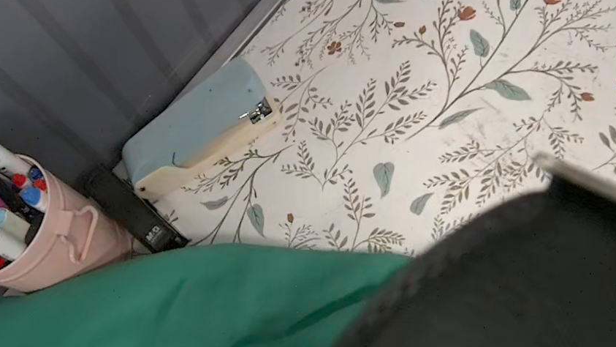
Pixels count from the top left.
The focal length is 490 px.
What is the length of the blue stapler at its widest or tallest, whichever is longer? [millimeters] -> The longest measurement of the blue stapler is around 142 millimetres.
